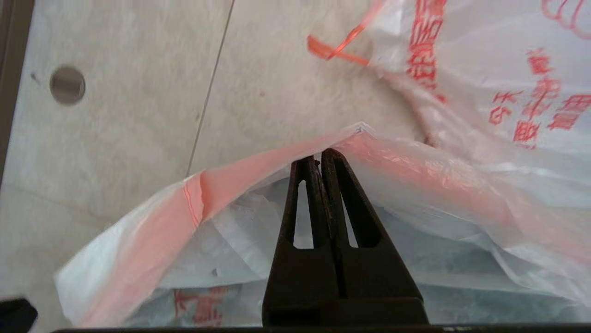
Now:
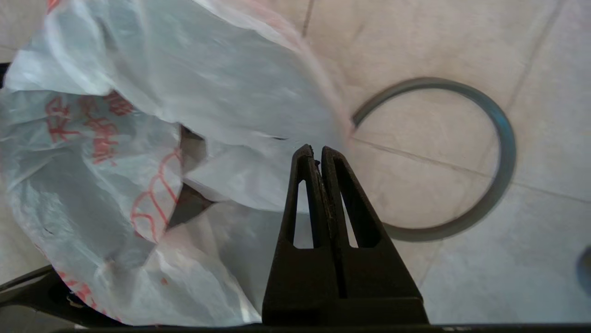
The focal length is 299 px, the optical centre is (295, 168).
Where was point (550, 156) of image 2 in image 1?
out of view
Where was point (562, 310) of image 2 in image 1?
out of view
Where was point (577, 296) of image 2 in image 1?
out of view
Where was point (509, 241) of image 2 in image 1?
out of view
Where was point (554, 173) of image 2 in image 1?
out of view
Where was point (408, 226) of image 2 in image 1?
out of view
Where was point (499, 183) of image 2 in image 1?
out of view
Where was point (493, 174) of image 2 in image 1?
out of view
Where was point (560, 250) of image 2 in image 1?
out of view
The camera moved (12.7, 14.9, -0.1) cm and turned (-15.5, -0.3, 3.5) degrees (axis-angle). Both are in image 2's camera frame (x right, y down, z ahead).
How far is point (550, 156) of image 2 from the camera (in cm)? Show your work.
Same point in image 1: out of view, so can't triangulate
Estimated depth ≈ 42.3 cm
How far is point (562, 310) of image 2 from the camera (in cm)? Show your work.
Same point in image 1: out of view, so can't triangulate
Estimated depth ≈ 50.8 cm
